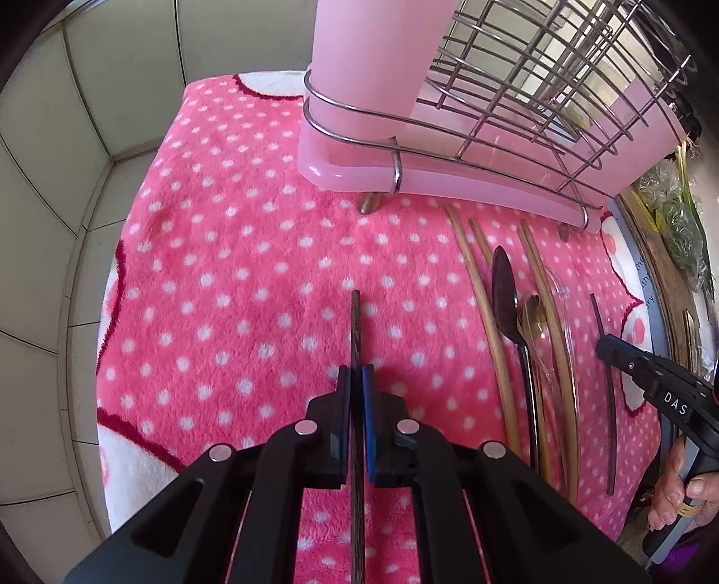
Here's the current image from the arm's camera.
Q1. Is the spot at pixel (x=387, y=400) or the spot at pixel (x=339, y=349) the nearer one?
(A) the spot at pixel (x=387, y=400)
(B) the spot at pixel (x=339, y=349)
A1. A

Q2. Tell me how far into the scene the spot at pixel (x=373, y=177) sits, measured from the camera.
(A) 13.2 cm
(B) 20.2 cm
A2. A

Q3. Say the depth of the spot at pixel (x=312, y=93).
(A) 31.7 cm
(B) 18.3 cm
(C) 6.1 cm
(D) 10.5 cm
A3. D

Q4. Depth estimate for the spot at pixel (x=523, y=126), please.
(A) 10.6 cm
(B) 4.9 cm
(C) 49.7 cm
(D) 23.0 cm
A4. A

